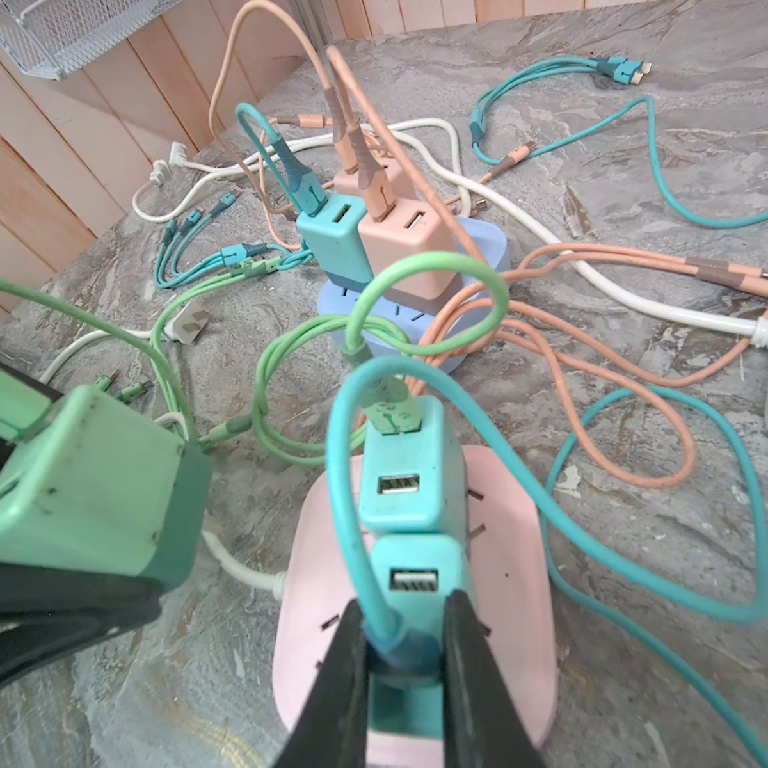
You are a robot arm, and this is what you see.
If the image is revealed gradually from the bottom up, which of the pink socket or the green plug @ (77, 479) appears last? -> The green plug.
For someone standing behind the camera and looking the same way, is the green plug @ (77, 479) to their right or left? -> Left.
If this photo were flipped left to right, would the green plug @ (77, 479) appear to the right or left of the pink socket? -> Right.
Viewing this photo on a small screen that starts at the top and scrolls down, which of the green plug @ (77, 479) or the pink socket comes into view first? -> The green plug.
